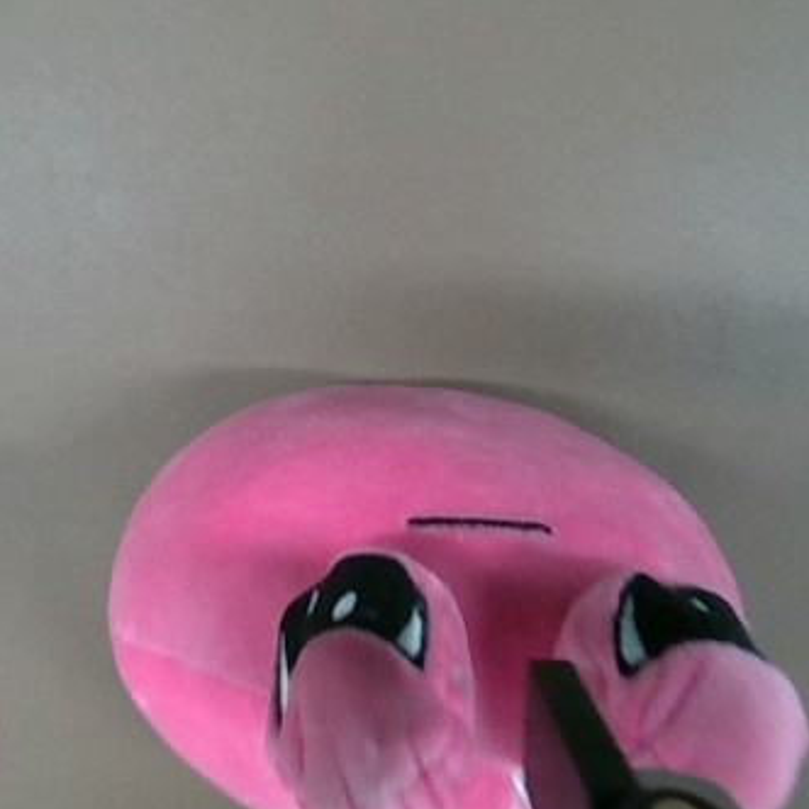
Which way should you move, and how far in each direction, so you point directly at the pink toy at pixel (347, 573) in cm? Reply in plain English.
Adjust 1.7 cm right and 1.6 cm up.
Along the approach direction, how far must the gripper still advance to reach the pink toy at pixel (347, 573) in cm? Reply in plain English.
Roughly 2.8 cm.
